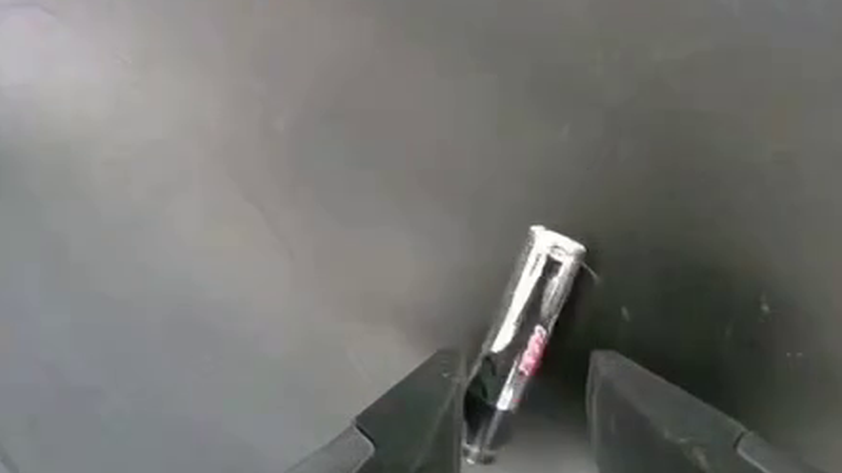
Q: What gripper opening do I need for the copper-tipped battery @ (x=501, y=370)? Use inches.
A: 0.4in
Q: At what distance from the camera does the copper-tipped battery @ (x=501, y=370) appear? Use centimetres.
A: 11.3cm
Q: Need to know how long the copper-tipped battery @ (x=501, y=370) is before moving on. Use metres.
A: 0.045m
